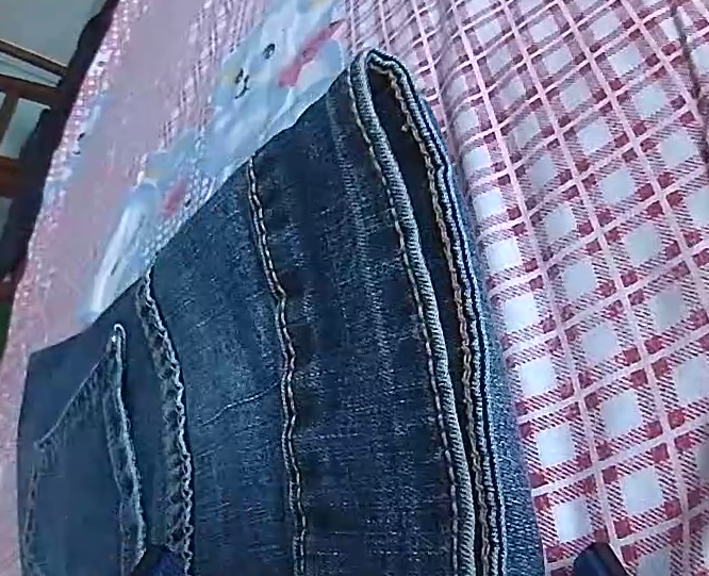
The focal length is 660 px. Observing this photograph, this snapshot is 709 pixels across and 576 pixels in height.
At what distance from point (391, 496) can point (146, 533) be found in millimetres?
101

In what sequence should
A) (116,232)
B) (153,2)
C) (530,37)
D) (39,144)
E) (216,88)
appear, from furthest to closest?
(39,144), (153,2), (116,232), (216,88), (530,37)

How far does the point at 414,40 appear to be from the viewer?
0.22m

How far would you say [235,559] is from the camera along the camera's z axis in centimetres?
14.1

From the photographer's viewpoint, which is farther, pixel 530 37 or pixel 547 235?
pixel 530 37

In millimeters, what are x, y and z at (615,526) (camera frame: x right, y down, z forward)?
(47, 41, 105)

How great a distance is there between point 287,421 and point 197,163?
23.4cm

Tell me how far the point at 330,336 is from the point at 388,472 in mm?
31

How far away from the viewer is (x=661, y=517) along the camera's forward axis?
3.90 inches

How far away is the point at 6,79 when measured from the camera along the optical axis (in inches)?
61.88

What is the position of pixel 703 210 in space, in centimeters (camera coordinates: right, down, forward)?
(6.7, -1.7, 11.4)

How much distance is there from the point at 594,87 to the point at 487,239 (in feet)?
0.15

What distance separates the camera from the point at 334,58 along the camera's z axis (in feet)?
0.85

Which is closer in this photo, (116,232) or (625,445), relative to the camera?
(625,445)

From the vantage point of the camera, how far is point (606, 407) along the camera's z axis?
0.12 meters

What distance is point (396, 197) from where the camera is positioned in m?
0.12

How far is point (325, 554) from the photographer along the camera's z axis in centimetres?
12.0

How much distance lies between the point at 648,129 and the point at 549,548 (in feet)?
0.30

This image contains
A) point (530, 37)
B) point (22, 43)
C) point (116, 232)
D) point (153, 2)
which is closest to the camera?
point (530, 37)

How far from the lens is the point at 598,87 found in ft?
0.47

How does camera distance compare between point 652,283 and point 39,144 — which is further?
point 39,144

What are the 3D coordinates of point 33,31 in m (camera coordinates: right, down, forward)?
(-1.074, -0.904, 1.927)

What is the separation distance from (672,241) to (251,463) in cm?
10.2
